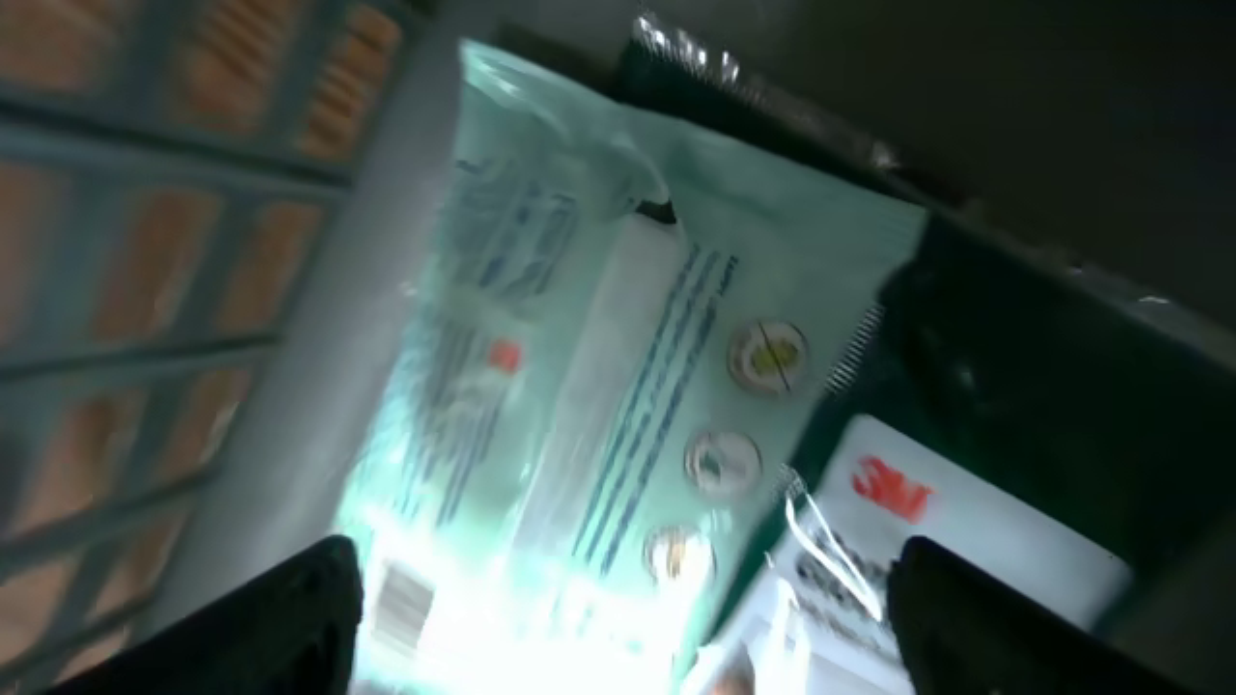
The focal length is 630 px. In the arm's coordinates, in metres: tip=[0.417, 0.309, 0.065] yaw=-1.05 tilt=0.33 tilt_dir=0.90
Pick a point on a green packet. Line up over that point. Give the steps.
Green packet: at (659, 267)
Going straight down, the gripper lands at: (636, 494)
Offset right in the picture ≈ 0.004 m
Offset up in the picture ≈ 0.045 m
Picture right, in the arm's axes = (cos(yaw), sin(yaw)) = (cos(-1.05), sin(-1.05)) = (0.498, -0.867)
Picture up, in the arm's axes = (-sin(yaw), cos(yaw)) = (0.867, 0.498)
Move = offset right · picture right + offset up · picture up = 0.004 · (0.498, -0.867) + 0.045 · (0.867, 0.498) = (0.041, 0.019) m
Goal = tip + move = (0.417, 0.309) + (0.041, 0.019) = (0.458, 0.328) m
Distance to move = √(0.041² + 0.019²) = 0.045 m
Lined up to begin with (within 0.02 m)? 0.045 ≥ 0.02, so no
